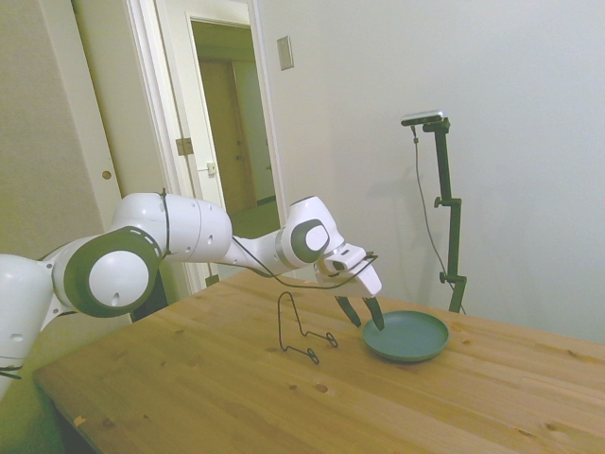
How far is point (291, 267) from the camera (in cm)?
78.4
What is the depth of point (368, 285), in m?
0.791
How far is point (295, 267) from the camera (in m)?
0.783
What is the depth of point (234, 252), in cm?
75.9
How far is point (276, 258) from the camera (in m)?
0.783
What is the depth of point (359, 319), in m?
0.937
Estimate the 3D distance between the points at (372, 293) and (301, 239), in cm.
19.8
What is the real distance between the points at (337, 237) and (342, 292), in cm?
14.1
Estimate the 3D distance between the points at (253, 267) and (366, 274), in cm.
24.3
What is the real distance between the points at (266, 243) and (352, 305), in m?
0.288
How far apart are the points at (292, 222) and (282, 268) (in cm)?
10.0
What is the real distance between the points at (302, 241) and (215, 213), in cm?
20.7
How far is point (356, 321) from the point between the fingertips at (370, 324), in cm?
4.1
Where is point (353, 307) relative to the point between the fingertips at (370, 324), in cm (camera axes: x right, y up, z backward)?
-3.7, 3.4, -3.1
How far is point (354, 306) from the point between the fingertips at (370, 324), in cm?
6.0
